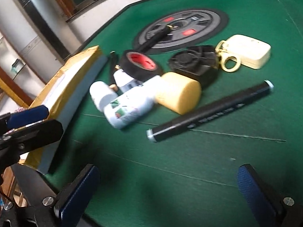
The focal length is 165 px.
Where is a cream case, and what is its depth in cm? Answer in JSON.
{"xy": [248, 50], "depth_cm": 18.0}
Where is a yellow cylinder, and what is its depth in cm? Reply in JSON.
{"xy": [179, 93], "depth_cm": 15.7}
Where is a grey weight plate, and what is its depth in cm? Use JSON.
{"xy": [181, 29], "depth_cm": 30.9}
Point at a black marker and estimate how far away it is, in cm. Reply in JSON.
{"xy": [208, 112], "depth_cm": 15.9}
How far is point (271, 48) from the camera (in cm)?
19.4
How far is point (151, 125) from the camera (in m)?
0.192
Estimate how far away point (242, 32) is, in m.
0.239
